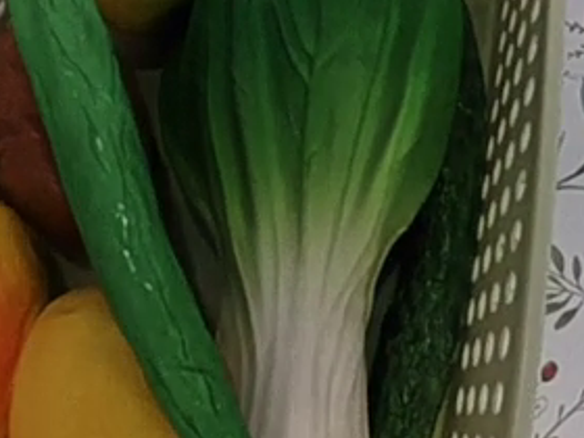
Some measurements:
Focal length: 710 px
Please report the distance between the lens and the point at x=445, y=414.
Options: 12.5 cm | 85.2 cm | 23.7 cm | 45.0 cm
23.7 cm
distance from the bok choy located at x=311, y=161 to the point at x=320, y=297?
Options: 2.2 cm | 3.8 cm | 1.3 cm
3.8 cm
How far away does the bok choy located at x=311, y=161 sit from the point where this was shot?
Options: 20.1 cm | 10.1 cm
20.1 cm
Give me the range from the camera to the long cucumber located at x=94, y=184.
Options: 18.6 cm | 34.1 cm
18.6 cm
Give the depth of the point at x=46, y=96 relative to the camera.
Options: 19.3 cm | 28.4 cm
19.3 cm
From this vantage point, how far off is the point at x=514, y=7?
Options: 94.5 cm | 47.4 cm | 11.9 cm | 23.8 cm
23.8 cm
